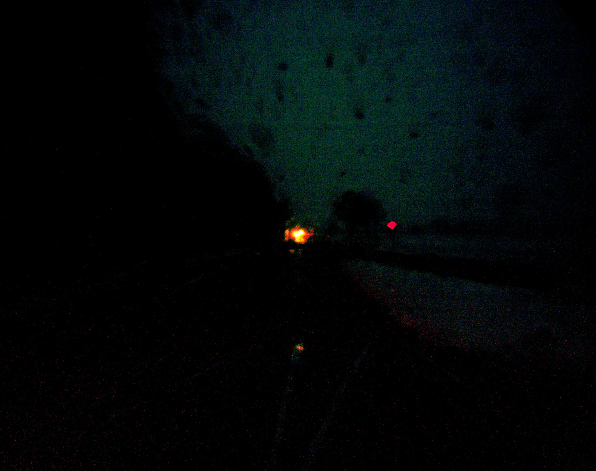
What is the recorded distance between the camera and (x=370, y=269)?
8679 millimetres

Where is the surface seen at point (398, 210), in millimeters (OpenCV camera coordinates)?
(8844, -2449, 18703)

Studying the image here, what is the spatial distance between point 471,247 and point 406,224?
188 inches

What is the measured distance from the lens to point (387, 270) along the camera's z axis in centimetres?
835

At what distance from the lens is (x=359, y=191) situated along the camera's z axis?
33959 mm

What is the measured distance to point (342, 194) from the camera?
131ft

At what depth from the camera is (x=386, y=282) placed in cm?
636

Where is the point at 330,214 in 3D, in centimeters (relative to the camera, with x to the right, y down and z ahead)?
(672, -498, 4479)

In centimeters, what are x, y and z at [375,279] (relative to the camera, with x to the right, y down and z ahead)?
(253, 137, 697)

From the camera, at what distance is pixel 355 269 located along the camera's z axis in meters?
9.02

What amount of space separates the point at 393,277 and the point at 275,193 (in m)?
43.0

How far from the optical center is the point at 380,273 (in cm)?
783

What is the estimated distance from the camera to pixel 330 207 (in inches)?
1825

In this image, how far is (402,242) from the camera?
73.8 feet
